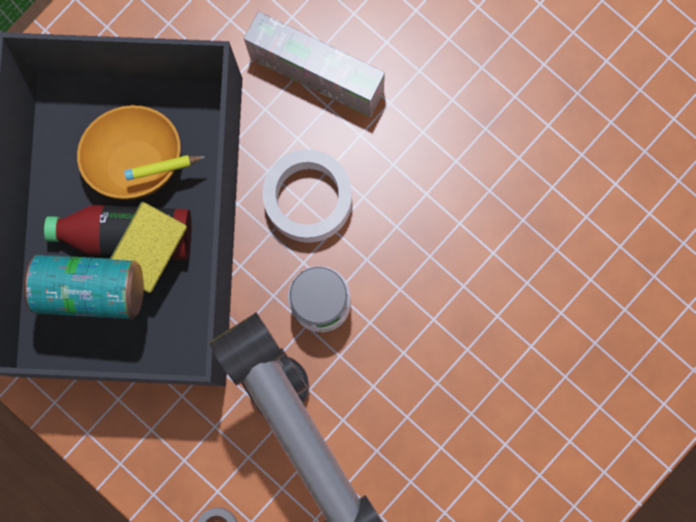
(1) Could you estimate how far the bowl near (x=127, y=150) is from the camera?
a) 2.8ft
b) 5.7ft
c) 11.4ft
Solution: b
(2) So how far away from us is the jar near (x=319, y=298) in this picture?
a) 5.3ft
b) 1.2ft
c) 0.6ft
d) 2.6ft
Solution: a
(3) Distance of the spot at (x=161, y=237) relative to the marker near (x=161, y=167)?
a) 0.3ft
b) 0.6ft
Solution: a
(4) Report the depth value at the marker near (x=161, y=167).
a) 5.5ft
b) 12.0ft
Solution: a
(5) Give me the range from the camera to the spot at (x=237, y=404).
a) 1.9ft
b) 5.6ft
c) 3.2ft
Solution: b
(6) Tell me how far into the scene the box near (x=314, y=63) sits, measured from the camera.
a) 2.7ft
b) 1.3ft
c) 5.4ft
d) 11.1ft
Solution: c
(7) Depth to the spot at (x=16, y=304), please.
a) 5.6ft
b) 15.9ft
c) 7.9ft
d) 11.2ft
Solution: a
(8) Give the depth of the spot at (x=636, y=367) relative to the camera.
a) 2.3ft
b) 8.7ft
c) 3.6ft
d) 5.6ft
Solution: d
